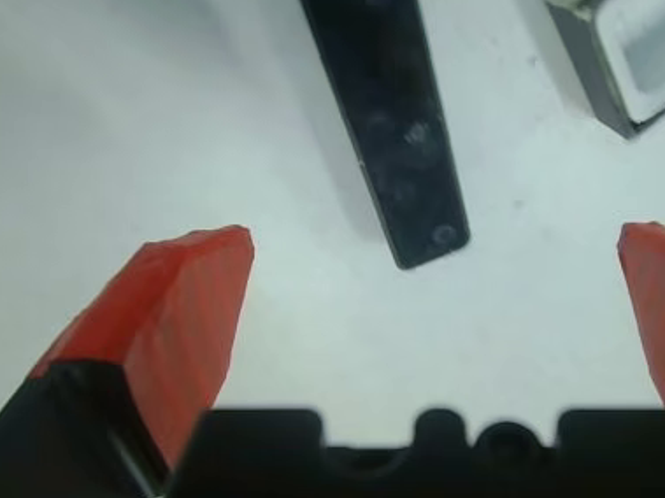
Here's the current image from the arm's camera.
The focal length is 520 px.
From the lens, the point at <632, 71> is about 15.3 cm away.
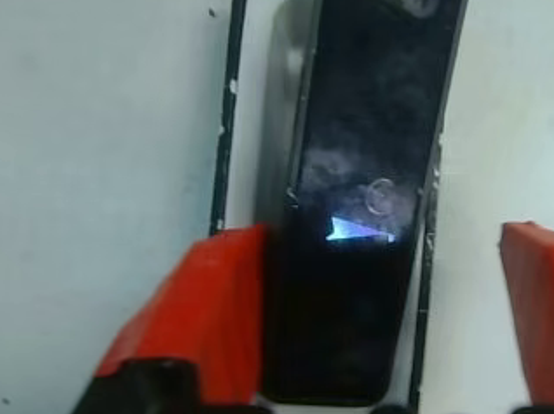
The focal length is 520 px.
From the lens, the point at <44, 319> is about 14.1 cm away.
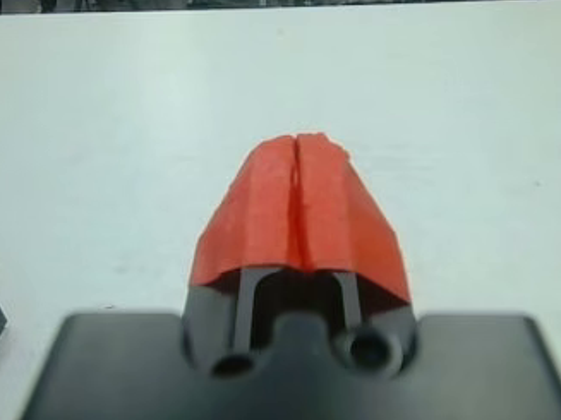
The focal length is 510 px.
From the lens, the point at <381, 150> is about 31.7 cm away.
